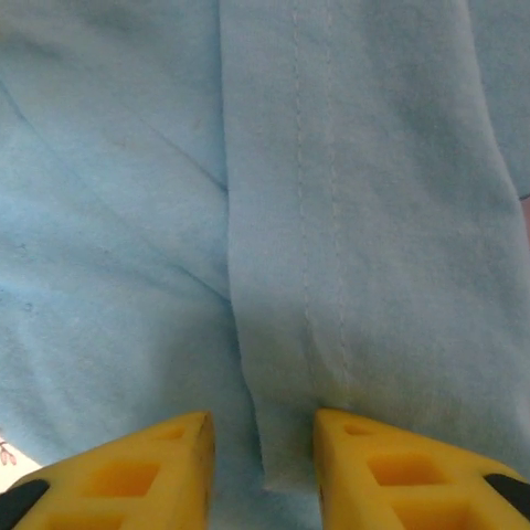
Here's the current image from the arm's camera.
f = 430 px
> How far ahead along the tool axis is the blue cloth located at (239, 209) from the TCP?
2.4 centimetres
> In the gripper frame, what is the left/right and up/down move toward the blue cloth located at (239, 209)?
left: 0.5 centimetres; up: 4.2 centimetres
